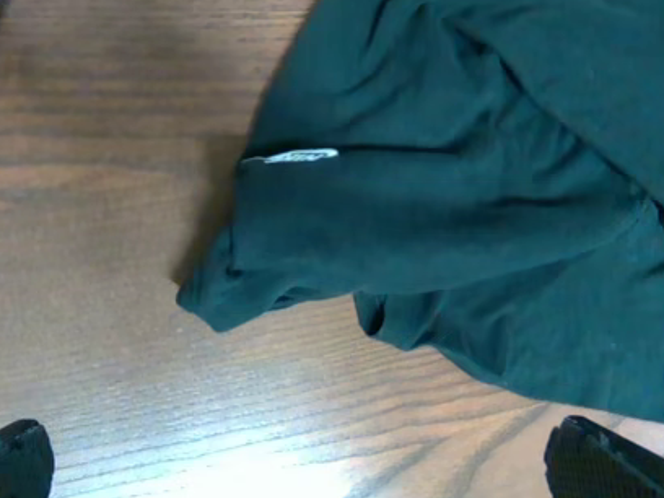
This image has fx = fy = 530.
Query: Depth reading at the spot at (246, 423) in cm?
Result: Somewhere near 28 cm.
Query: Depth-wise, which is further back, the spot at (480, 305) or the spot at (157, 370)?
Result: The spot at (480, 305) is deeper.
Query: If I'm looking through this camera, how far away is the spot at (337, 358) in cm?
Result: I'd say 30 cm.
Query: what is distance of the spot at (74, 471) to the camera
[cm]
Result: 26 cm or so.
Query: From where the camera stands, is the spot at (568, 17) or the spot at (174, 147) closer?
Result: The spot at (174, 147), it seems.
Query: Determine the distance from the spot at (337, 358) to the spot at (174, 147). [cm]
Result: It comes to 15 cm.
